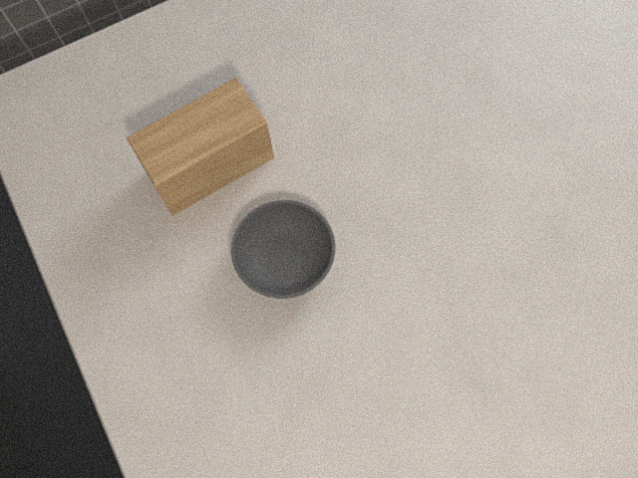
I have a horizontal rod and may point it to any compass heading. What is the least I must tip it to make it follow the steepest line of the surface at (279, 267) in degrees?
0

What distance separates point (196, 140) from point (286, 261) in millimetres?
131

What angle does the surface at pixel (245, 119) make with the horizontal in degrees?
0

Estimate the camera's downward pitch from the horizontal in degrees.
70

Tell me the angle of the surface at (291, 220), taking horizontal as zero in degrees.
49

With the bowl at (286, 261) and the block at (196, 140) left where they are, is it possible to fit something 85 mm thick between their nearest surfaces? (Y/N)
N

